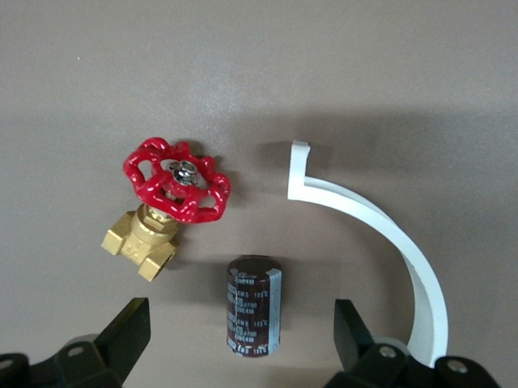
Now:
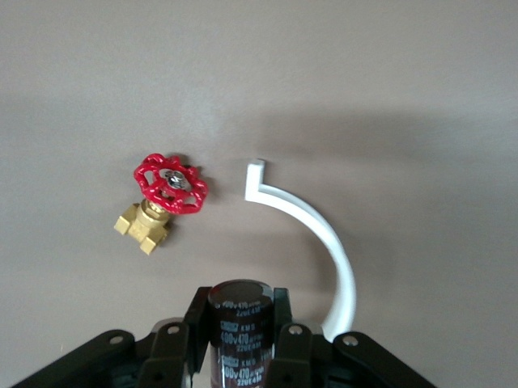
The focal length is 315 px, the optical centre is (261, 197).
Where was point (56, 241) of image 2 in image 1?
[29, 266]
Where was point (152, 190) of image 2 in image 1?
[150, 188]
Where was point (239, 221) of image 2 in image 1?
[274, 229]
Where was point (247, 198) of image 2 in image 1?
[289, 195]
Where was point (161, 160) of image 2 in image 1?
[163, 147]
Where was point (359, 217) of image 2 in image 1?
[445, 216]
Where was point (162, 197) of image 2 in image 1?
[166, 199]
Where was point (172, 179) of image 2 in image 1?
[180, 172]
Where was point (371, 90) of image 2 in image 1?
[461, 32]
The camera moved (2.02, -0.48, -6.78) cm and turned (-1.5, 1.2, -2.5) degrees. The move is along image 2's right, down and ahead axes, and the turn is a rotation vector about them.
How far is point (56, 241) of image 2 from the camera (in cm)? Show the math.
In image 1: (29, 266)
Lens distortion: small
With the camera's turn undone = (29, 266) rotated by (1.5, -1.2, 2.5) degrees = (17, 248)
Disparity in x = 17 - 56 = -39 px
Pixels from centre = 17 - 261 = -244 px
Depth = (focal length * move right - pixels from centre * move ahead) / disparity = (315 * 2.02 - (-244) * (-6.78)) / (-39) = (636.3 - 1654.32) / (-39) = -1018.02 / (-39) = 26.1 cm
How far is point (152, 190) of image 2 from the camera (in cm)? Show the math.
In image 1: (150, 188)
Lens distortion: small
With the camera's turn undone = (150, 188) rotated by (1.5, -1.2, 2.5) degrees = (143, 175)
Disparity in y = 175 - 190 = -15 px
Pixels from centre = 175 - 197 = -22 px
Depth = (focal length * move down - pixels from centre * move ahead) / disparity = (315 * (-0.48) - (-22) * (-6.78)) / (-15) = (-151.2 - 149.16) / (-15) = -300.36 / (-15) = 20.0 cm
